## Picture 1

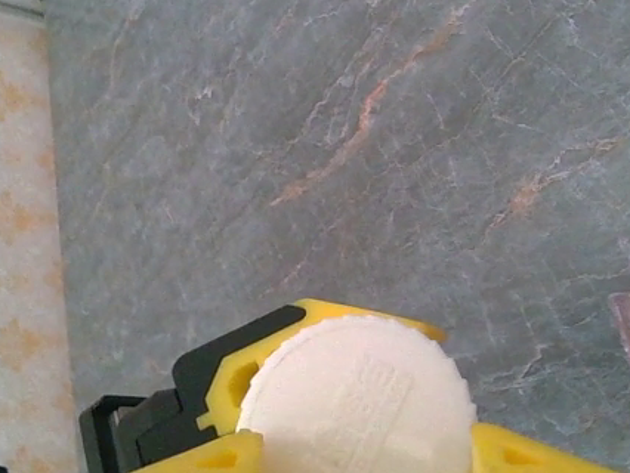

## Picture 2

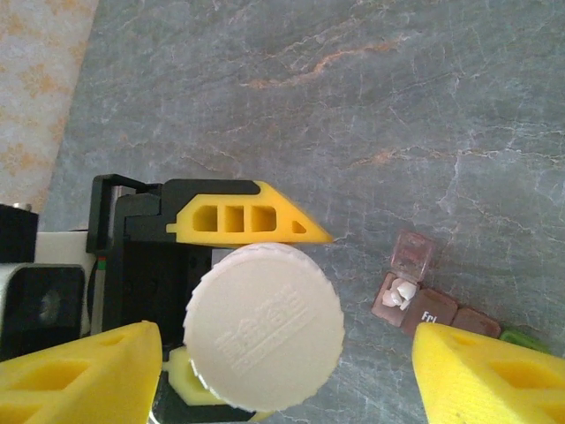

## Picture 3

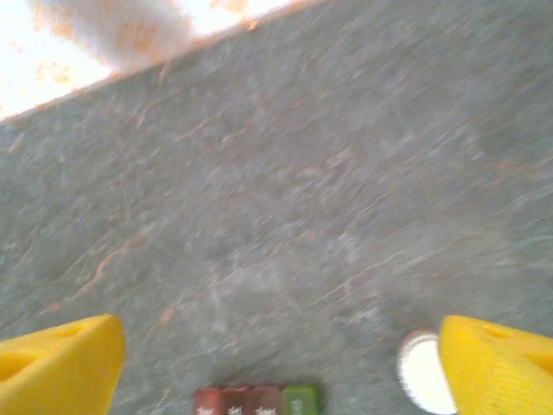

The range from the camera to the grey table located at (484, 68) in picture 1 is 0.287 m.
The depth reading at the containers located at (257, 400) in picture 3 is 0.290 m.
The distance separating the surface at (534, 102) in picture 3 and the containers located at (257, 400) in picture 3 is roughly 0.365 m.
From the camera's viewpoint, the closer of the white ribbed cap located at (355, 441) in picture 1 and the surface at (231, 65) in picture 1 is the white ribbed cap located at (355, 441) in picture 1.
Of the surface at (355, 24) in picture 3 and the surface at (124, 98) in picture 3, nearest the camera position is the surface at (355, 24) in picture 3.
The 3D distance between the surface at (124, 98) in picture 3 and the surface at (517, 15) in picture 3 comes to 0.480 m.
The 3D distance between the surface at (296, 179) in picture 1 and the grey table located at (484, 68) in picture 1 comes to 0.148 m.
